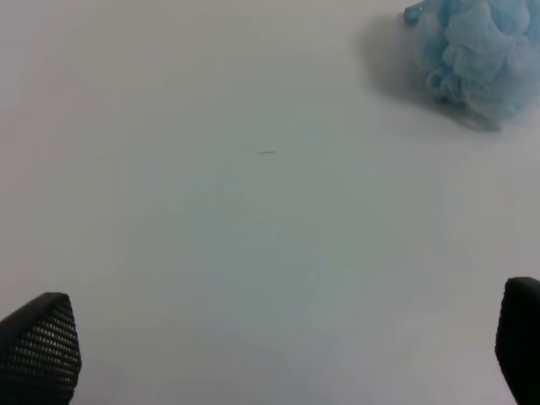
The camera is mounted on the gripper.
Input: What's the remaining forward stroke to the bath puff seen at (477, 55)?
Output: 0.332 m
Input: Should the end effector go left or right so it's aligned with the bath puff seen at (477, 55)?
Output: right
